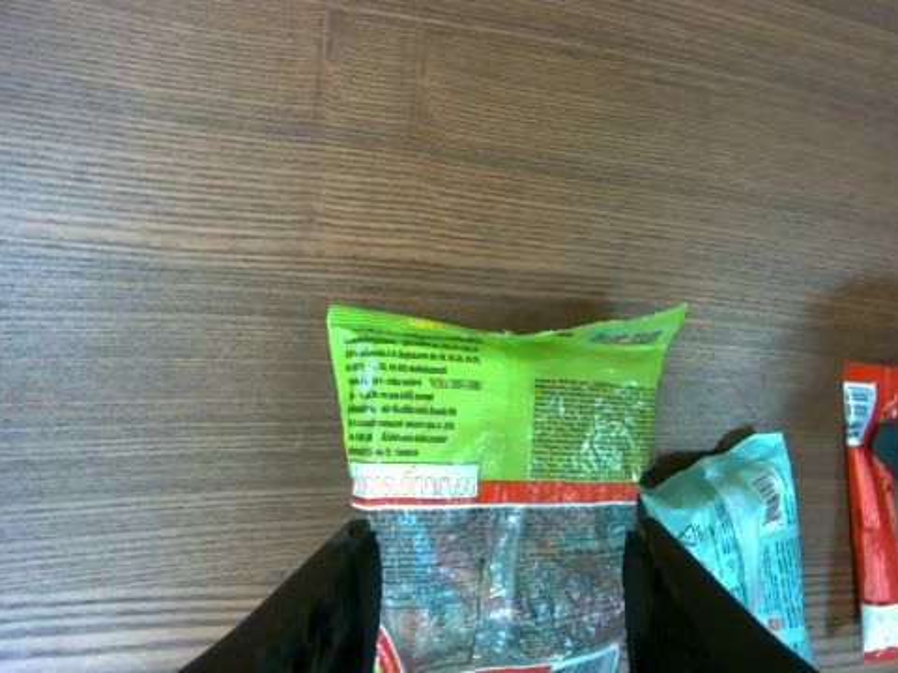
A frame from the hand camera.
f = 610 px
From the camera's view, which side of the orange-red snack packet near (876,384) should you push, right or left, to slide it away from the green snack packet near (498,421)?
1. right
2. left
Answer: 2
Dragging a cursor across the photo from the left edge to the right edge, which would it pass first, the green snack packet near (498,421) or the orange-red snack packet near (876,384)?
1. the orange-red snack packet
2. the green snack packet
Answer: 2
